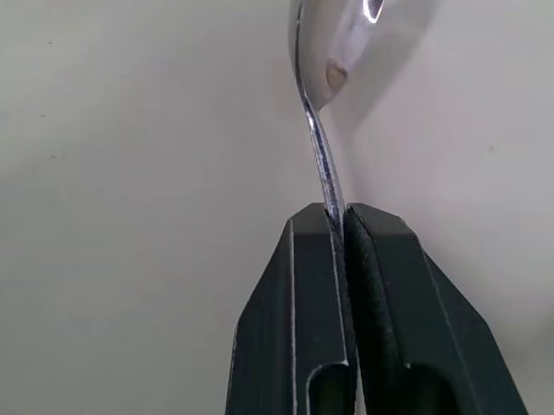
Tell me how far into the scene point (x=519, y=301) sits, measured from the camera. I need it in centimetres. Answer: Around 9.6 cm
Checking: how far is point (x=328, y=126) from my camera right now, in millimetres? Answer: Around 110 mm
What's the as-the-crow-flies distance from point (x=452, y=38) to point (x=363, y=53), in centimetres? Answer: Around 2.4 cm
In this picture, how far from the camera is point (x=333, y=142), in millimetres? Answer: Around 109 mm
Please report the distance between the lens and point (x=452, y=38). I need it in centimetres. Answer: Around 12.1 cm
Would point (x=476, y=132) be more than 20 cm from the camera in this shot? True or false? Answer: False
